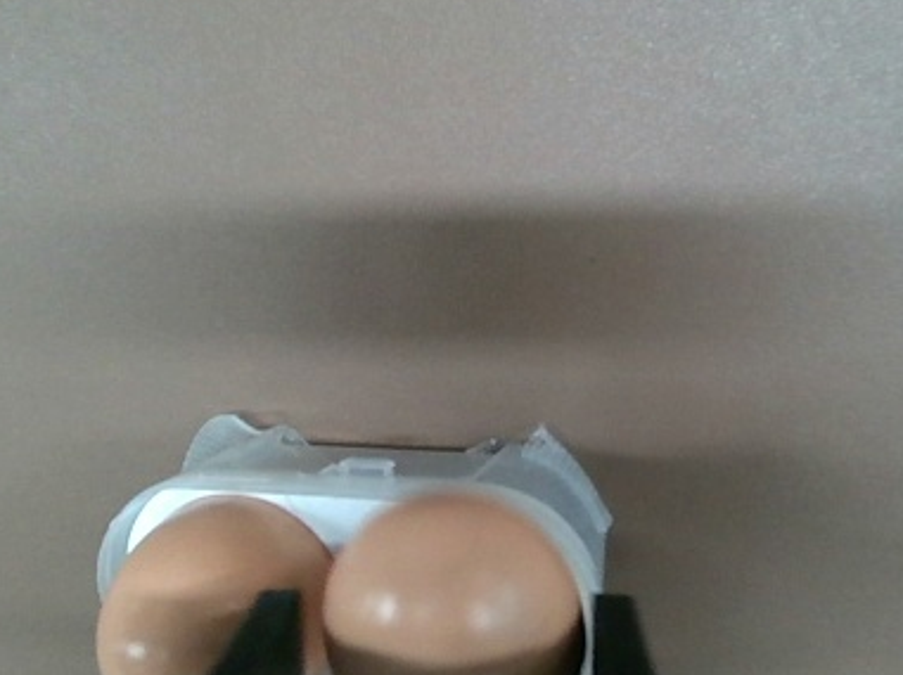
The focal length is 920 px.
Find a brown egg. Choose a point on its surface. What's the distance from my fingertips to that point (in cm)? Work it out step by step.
Where the fingertips would meet: pixel (450, 642), depth ~ 16.4 cm
Brown egg: pixel (453, 619), depth ~ 13.8 cm
Ahead = object depth - fingertip depth = 13.8 - 16.4 = -2.6 cm
Right of the fingertips ~ 0.2 cm
Down from the fingertips ~ -1.3 cm
Distance = sqrt(ahead**2 + right**2 + down**2) = sqrt((-2.6)**2 + 0.2**2 + (-1.3)**2) = 2.9 cm
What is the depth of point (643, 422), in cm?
19.5
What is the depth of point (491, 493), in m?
0.160
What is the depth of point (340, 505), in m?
0.171
